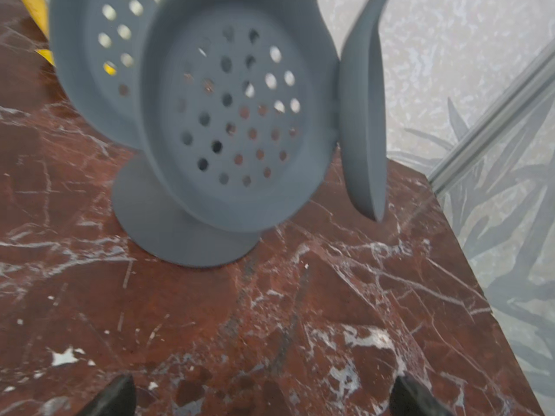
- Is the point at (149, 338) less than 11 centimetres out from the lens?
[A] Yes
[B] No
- B
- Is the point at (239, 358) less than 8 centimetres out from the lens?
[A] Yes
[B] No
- B
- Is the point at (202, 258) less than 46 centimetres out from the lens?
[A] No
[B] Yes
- B
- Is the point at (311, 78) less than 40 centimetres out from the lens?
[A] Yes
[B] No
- A
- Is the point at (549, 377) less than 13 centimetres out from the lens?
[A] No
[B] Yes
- A
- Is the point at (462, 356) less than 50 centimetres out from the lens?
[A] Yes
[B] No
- A
